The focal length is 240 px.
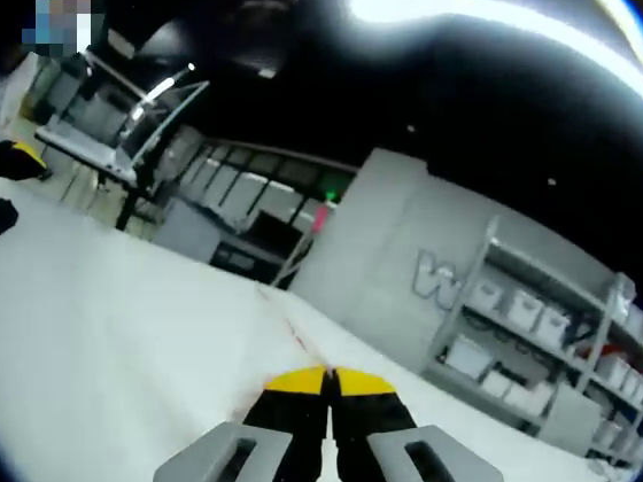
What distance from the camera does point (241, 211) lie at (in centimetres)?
444.5

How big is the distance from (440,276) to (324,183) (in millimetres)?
2409

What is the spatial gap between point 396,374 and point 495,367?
2121mm

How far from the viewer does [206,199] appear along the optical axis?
16.209 feet

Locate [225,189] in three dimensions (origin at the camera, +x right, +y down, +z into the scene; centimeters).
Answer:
(-201.5, -109.6, 480.1)

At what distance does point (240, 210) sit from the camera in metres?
4.461

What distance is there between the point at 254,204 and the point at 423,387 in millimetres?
4223

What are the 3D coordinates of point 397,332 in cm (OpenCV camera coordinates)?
(80.8, 95.6, 236.0)

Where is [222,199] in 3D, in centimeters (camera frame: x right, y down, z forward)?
(-206.7, -89.3, 475.7)

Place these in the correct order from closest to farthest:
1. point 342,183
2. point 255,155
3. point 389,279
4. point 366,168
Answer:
point 389,279 < point 366,168 < point 342,183 < point 255,155

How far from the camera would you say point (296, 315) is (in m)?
0.734

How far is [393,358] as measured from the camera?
2.271 metres

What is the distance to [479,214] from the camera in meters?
2.438

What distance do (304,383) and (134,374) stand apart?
189mm

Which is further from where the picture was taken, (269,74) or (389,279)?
(389,279)

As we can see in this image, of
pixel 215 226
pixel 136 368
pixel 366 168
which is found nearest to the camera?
pixel 136 368

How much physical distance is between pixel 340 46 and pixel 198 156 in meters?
4.583

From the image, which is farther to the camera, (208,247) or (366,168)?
(366,168)

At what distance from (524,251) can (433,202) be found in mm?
1281

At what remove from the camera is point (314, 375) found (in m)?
0.089

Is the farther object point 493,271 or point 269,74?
point 493,271

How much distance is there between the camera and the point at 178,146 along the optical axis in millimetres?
4325

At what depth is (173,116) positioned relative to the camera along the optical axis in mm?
379
